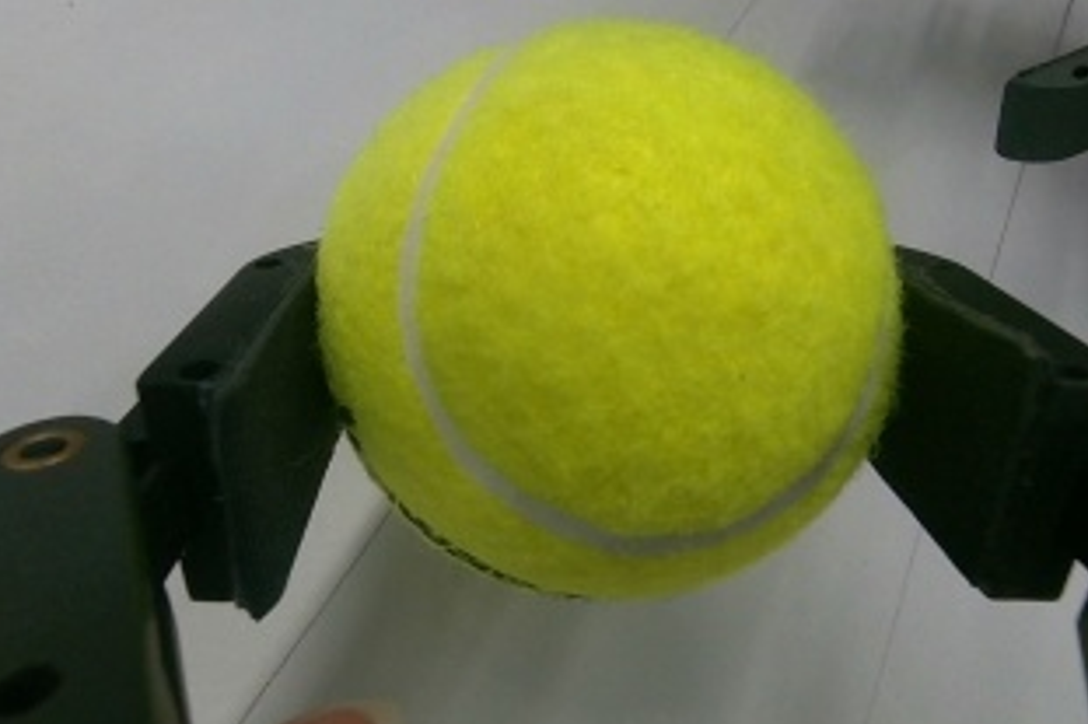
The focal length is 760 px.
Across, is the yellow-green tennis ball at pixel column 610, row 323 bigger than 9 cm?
nope
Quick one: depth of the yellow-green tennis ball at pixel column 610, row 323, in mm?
That's 73 mm.
